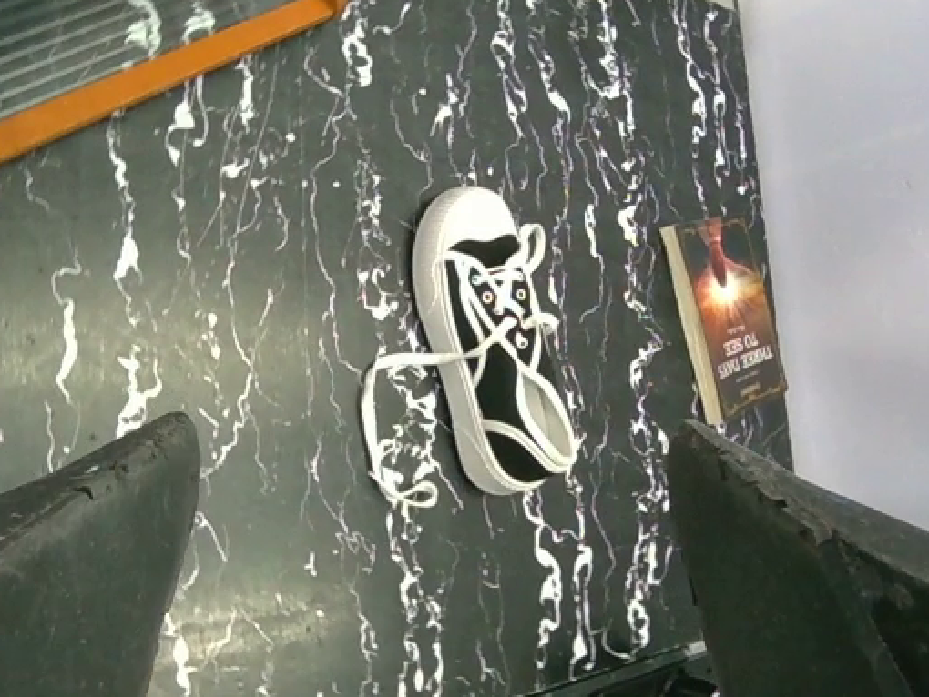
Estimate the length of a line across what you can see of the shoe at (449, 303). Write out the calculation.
True size ~ 23.0 cm
Edge pixels: (433, 201), (478, 487)
Size in the image = sqrt((478 - 433)**2 + (487 - 201)**2) = 290 px
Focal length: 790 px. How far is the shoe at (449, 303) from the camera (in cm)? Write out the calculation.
Distance = focal length * true size / size in the image = 790 * 23.0 / 290 = 62.7 cm
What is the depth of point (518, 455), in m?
0.60
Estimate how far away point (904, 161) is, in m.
0.83
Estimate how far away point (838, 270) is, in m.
0.89
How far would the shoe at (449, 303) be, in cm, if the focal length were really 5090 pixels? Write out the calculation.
Distance = focal length * true size / size in the image = 5090 * 23.0 / 290 = 403.7 cm
